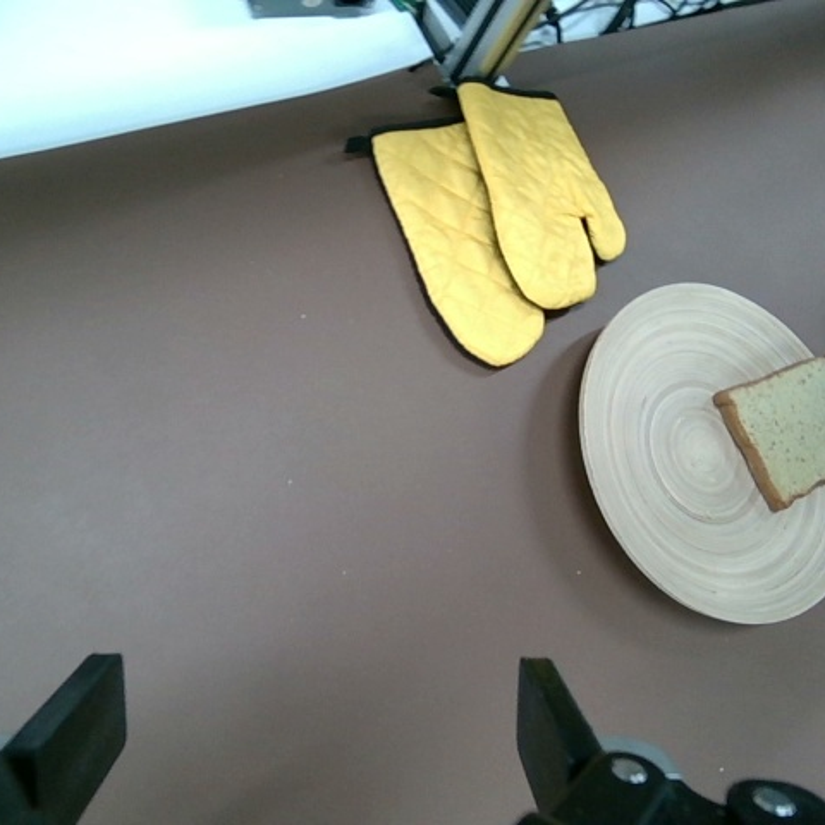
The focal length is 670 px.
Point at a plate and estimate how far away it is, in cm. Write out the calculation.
Location: (688, 514)
Endpoints: (650, 293), (779, 619)
Apparent span = √((779 − 650)² + (619 − 293)²) = 351 px
True span ≈ 30.1 cm
Distance from the camera = focal length × true span ÷ apparent span = 670 × 30.1 ÷ 351 = 57.5 cm
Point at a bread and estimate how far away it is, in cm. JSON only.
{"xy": [810, 425], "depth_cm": 59.3}
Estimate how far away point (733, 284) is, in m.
0.682
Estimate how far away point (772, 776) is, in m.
0.541
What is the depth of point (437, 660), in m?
0.480
